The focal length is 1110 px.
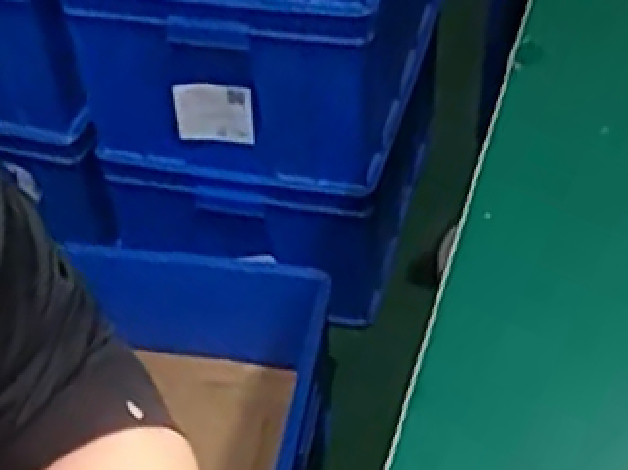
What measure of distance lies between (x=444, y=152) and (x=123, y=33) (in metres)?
0.655

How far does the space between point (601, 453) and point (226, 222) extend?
3.618 ft

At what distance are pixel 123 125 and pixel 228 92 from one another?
0.600 feet

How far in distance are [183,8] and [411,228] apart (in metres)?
0.703

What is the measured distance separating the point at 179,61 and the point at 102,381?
1.099 metres

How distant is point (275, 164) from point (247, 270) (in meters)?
0.152

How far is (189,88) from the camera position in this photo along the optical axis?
57.86 inches

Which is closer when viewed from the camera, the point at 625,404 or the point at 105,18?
the point at 625,404

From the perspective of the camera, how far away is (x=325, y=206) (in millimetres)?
1568

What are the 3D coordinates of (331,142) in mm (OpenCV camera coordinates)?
(22, -122, 1498)

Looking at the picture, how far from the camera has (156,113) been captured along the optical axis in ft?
4.993

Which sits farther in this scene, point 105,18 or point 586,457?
point 105,18

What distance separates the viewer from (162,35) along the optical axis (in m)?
1.423

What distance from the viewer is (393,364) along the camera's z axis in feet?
5.824

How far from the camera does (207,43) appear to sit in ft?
4.623

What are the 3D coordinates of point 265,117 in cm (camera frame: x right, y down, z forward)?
(-6.4, -15.3, 147.1)

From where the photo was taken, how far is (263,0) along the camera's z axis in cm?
134.2

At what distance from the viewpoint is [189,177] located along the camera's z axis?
1590 mm

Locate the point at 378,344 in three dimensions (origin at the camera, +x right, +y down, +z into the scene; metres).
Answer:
(0.103, 0.177, 1.785)

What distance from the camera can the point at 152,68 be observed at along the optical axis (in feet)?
4.825
